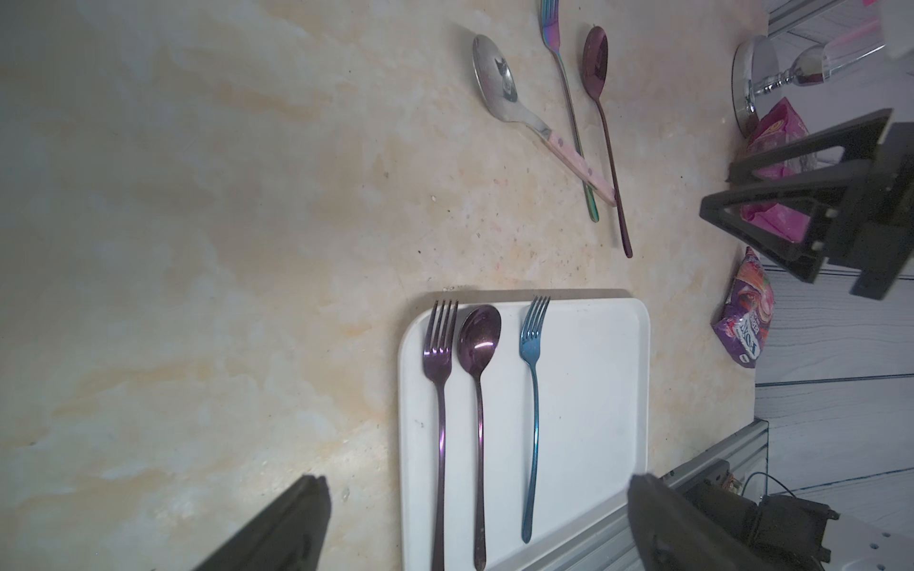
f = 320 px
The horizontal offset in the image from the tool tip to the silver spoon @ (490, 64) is 2.3 centimeters to the right.
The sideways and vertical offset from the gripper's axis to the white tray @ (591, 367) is 13.5 centimeters to the right and 12.6 centimeters down.
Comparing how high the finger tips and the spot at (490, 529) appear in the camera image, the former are higher.
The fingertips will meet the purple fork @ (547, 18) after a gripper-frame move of 7.8 centimeters to the right, 16.5 centimeters up and 29.9 centimeters forward.
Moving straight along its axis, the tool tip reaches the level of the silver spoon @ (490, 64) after 23.4 centimeters.
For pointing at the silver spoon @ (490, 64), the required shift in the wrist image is up.
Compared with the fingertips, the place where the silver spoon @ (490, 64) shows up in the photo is higher.
